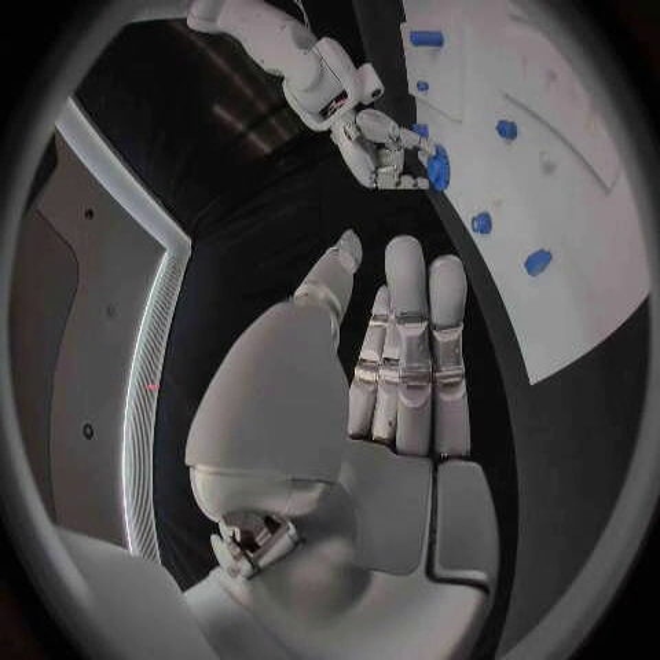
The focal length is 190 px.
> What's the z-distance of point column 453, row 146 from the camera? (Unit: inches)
I'd say 7.1 in.
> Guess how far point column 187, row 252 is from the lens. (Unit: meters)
The depth is 1.250 m.
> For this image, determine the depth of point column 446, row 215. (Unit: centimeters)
Close to 27.9 cm.
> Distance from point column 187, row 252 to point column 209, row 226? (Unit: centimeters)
It comes to 30.7 cm.
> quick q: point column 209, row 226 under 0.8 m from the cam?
No
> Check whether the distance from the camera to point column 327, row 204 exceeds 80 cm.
Yes
